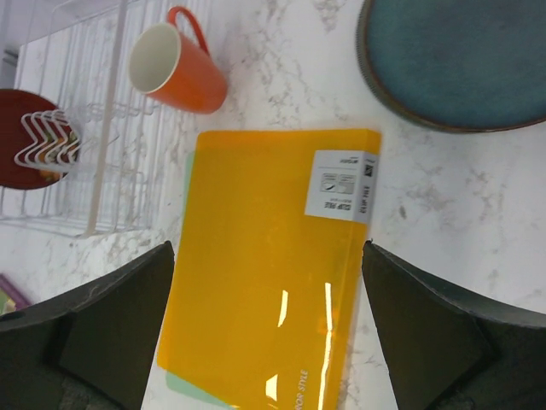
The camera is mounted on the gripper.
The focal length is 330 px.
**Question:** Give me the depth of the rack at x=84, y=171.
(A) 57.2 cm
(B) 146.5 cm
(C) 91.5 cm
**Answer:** (A)

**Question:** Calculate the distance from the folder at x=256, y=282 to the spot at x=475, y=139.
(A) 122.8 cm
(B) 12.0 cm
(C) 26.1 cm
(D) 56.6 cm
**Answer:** (C)

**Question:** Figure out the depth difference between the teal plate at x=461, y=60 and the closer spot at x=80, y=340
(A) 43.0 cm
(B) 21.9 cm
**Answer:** (B)

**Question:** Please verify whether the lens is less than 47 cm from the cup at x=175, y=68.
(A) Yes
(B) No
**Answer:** (A)

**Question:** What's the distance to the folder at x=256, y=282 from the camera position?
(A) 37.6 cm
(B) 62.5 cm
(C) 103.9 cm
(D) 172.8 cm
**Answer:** (A)

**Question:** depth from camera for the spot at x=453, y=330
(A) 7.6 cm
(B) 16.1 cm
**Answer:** (A)

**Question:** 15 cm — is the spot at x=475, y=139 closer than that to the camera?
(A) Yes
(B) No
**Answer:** (B)

